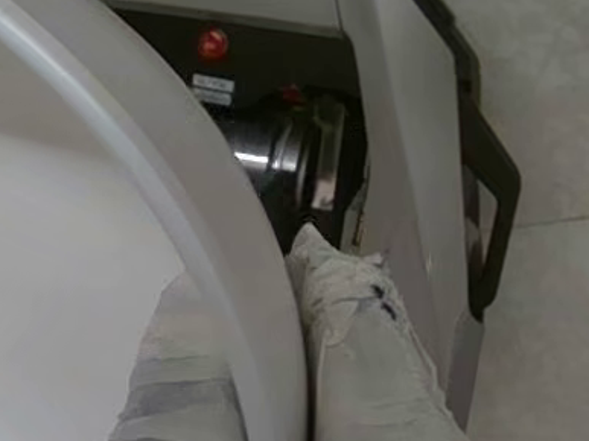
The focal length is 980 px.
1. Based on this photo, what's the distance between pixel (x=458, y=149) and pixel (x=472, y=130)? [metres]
0.024 metres.
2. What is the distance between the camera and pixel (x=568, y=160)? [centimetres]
117.7 centimetres.
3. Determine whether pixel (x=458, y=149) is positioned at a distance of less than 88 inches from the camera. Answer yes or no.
Yes.
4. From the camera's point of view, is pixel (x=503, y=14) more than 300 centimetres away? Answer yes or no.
No.
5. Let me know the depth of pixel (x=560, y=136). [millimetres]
1169 millimetres.
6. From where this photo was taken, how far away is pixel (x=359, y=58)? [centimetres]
93.4 centimetres.
